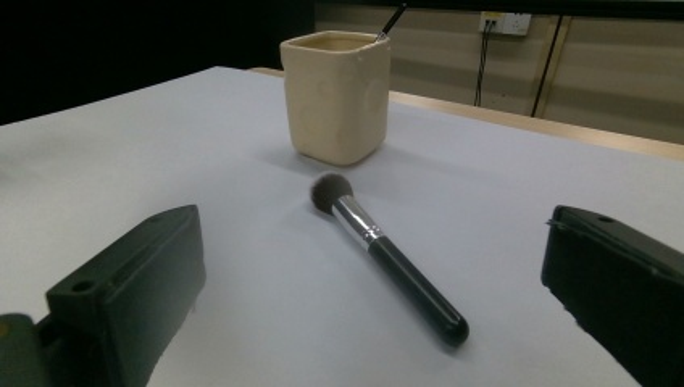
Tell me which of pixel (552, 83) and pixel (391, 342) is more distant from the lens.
pixel (552, 83)

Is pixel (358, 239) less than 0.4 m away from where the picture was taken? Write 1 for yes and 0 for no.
1

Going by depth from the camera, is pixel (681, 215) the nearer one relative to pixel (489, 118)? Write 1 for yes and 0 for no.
1

